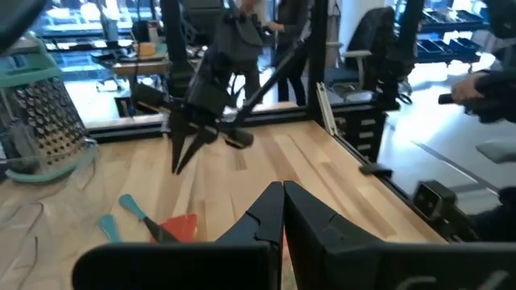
Wrist camera up/down from the gripper's centerline toward the red spatula: down
fingertip-to-red spatula lateral offset: left by 12.4 centimeters
approach-axis distance from the jaw tips to the red spatula: 21.2 centimeters
